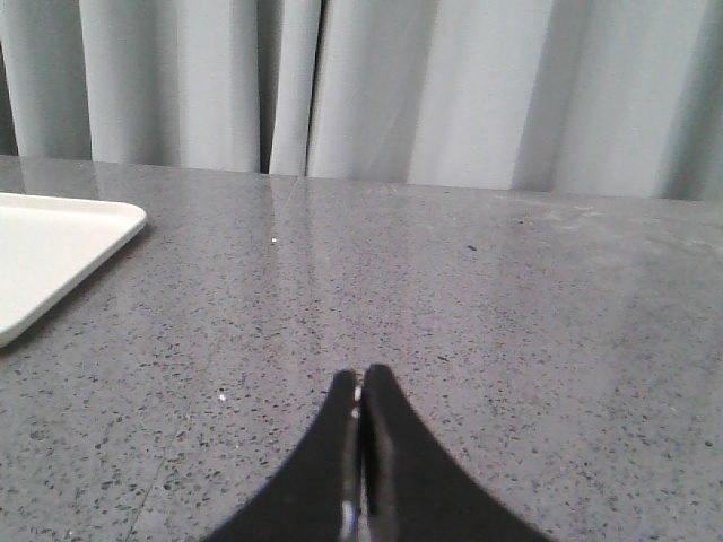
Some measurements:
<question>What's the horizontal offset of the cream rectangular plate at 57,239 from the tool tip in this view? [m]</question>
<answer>Something like 0.225 m to the left.</answer>
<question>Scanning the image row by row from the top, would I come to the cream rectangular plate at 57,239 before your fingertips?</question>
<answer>Yes.</answer>
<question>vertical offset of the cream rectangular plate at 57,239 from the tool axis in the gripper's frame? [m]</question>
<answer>Go 0.060 m down.</answer>
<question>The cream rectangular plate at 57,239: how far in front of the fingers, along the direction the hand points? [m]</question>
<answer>The cream rectangular plate at 57,239: 0.288 m.</answer>
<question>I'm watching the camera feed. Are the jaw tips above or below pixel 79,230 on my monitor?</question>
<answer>In the photo, the jaw tips are below pixel 79,230.</answer>
